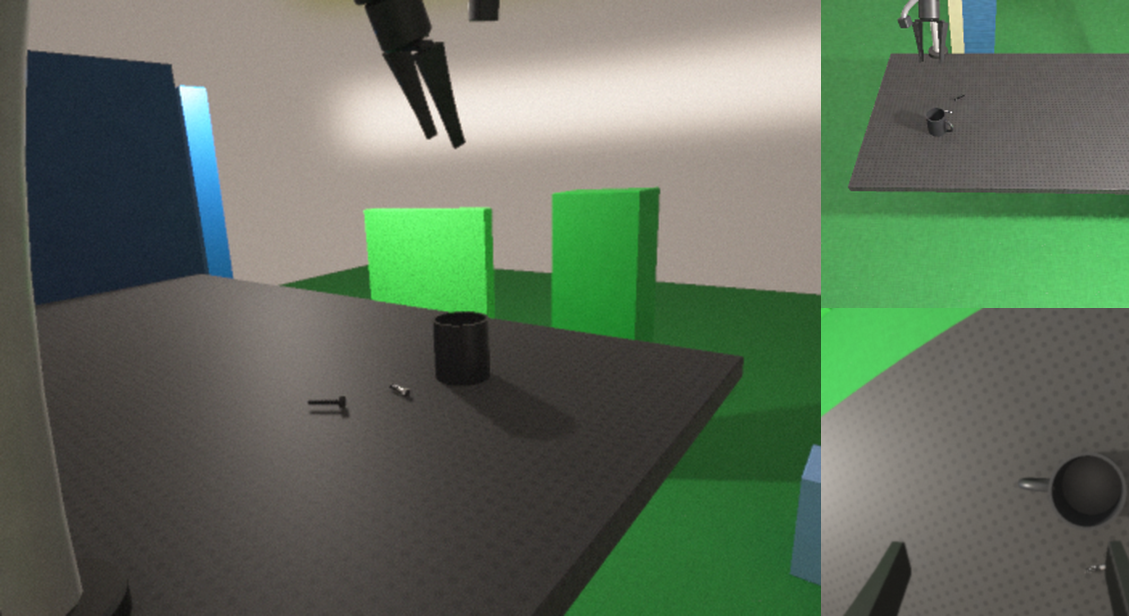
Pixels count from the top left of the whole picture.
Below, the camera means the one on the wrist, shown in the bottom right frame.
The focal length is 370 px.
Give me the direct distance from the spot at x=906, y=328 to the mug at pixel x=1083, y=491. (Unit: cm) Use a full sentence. From the spot at x=906, y=328 to the mug at pixel x=1083, y=491 it is 124.4 cm.
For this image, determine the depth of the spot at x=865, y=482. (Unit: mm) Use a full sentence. Along the camera's viewing axis, the spot at x=865, y=482 is 497 mm out.
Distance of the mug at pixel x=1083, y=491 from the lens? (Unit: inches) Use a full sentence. The depth of the mug at pixel x=1083, y=491 is 15.4 in.
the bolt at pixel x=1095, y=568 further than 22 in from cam no
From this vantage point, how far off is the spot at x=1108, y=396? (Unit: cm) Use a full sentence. Looking through the camera, the spot at x=1108, y=396 is about 38.3 cm away.
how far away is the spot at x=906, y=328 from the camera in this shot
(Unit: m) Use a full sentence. In camera coordinates, the spot at x=906, y=328 has a depth of 1.424 m.
